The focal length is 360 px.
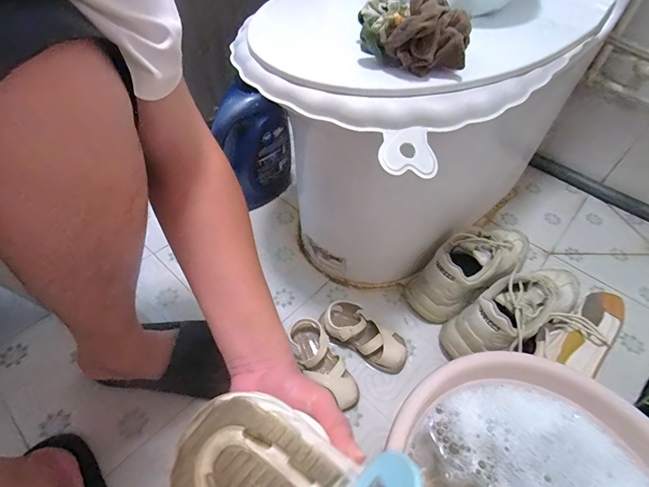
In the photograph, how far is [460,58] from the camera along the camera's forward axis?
33.9 cm

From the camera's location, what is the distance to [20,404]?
1.783 ft

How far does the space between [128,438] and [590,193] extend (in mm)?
1132

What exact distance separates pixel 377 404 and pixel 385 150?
1.330ft

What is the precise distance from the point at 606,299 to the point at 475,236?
237 millimetres

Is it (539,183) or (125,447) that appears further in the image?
(539,183)

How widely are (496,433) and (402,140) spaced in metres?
0.38

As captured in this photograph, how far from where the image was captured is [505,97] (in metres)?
0.37

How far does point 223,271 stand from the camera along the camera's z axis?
0.35m

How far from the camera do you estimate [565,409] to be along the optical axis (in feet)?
1.52

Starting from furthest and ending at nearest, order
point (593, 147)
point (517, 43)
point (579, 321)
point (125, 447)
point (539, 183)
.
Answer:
point (539, 183), point (593, 147), point (517, 43), point (579, 321), point (125, 447)

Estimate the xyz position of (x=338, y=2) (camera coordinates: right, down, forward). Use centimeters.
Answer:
(2.9, -49.2, 73.5)

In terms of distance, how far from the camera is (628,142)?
81.2cm

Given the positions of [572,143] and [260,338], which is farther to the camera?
[572,143]

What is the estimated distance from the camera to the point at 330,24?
77.5cm

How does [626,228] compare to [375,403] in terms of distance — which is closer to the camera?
[375,403]

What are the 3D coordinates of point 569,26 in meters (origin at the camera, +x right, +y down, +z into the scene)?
(0.373, -0.331, 0.547)

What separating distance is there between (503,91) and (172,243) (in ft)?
1.22

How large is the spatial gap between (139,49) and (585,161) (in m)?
1.02

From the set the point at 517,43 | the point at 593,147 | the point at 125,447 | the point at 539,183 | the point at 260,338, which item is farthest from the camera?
the point at 539,183

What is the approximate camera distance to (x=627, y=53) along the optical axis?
0.70 m

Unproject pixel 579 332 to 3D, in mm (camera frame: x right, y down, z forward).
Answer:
(400, 140, 564)

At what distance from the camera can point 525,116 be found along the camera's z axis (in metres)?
0.91
